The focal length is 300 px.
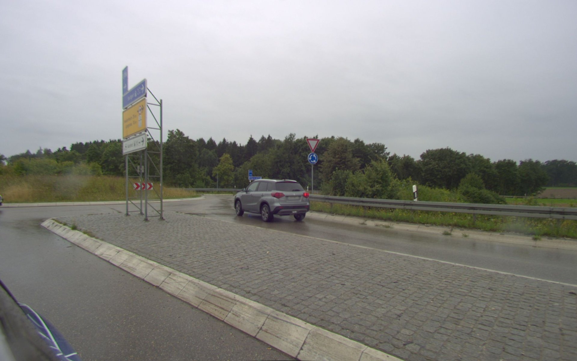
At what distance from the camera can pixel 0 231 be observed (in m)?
8.31

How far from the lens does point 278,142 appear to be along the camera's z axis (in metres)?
65.7

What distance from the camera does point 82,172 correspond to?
26359mm

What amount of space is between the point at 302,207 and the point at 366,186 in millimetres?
7981

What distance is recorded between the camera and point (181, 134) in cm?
5690

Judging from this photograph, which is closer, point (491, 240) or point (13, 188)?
point (491, 240)

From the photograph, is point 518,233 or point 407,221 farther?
point 407,221

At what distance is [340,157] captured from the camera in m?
29.8

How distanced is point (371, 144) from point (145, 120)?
69612mm

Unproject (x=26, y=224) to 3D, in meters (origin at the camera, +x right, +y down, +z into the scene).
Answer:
(-8.18, 1.40, 9.53)

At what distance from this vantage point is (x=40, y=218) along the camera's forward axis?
37.2 ft

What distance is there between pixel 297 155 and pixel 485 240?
2100 inches

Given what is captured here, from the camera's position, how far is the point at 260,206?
1166 cm

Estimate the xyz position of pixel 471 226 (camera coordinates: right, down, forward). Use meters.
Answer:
(5.76, 1.39, 9.21)

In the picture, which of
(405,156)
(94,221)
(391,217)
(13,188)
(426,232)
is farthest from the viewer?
(405,156)

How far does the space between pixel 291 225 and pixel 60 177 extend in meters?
19.5

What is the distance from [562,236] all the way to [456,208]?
255 centimetres

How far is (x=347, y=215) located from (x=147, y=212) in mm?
7964

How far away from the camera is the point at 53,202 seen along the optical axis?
16.4 m

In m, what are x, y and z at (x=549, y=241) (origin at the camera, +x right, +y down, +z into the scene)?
(6.54, 1.49, 7.39)

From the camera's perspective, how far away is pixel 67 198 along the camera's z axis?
18931mm

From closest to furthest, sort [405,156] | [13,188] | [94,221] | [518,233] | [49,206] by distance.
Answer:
[518,233] < [94,221] < [49,206] < [13,188] < [405,156]

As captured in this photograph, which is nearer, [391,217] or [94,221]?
[94,221]
